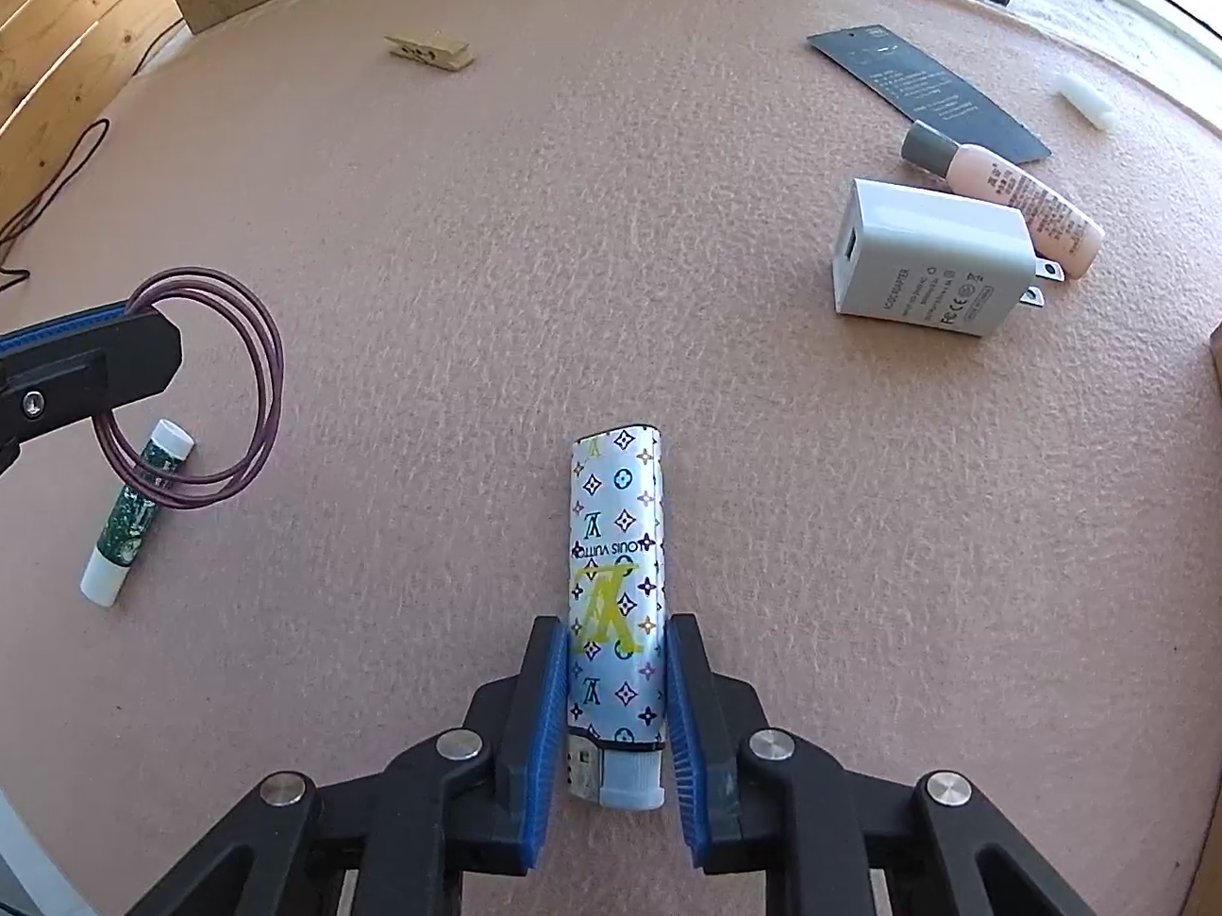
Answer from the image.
Should I advise someone starting from the patterned silver lighter @ [614, 574] to search to the right in the image for the white charger @ [929, 259]?
A: yes
B: no
A
Suppose the lens is sharp at the distance of the clothespin @ [427, 50]. Is the patterned silver lighter @ [614, 574] blurry from being in front of the focus or behind the focus?
A: in front of the focus
B: behind the focus
A
Suppose we store range-from-camera for the white charger @ [929, 259] and the clothespin @ [427, 50]. Which gets the maximum of the two ranges, the white charger @ [929, 259] or the clothespin @ [427, 50]?
A: the white charger
B: the clothespin
B
Is the left half of the image free of the pink bottle @ [1012, 192]?
A: no
B: yes
B
Turning the picture 90 degrees clockwise into portrait, which half would hold the white charger @ [929, 259], the top or bottom?
A: top
B: bottom
B
If the arm was aimed at the dark card @ [929, 80] but stopped at the green-white tube @ [134, 512], on which side of its target did it miss, left or right?
A: left
B: right
A
